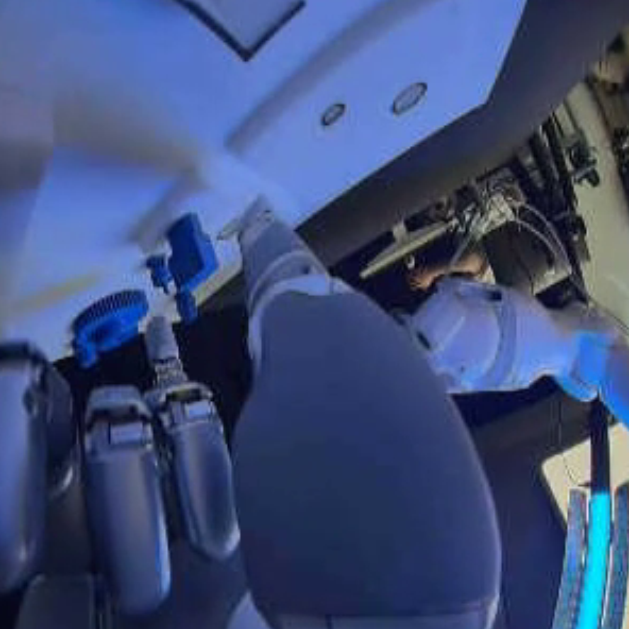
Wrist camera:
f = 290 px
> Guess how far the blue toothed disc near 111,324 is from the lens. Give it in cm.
17.7 centimeters.
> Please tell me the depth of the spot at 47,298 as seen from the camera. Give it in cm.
11.0 centimeters.
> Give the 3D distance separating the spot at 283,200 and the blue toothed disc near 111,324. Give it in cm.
14.5 centimeters.
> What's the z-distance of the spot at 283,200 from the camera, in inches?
7.5 inches.
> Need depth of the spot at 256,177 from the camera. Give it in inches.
5.7 inches.
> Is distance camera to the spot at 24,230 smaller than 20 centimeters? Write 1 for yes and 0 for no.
1
